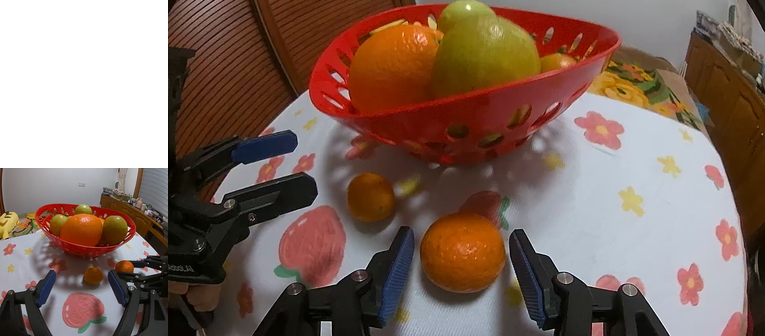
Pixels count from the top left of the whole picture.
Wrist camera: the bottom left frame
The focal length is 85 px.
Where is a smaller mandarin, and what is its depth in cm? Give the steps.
Pixel: (93, 275)
Opposite edges: (84, 271), (102, 280)
Size in the image = sqrt((102 - 84)**2 + (280 - 271)**2) = 20 px
True size ~ 3.9 cm
Distance from the camera = focal length * true size / size in the image = 85 * 3.9 / 20 = 16.6 cm
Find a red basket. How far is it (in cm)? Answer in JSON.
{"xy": [83, 251], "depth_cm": 13.1}
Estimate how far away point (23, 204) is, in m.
1.387
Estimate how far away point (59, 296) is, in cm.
13.9
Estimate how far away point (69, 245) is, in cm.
12.2
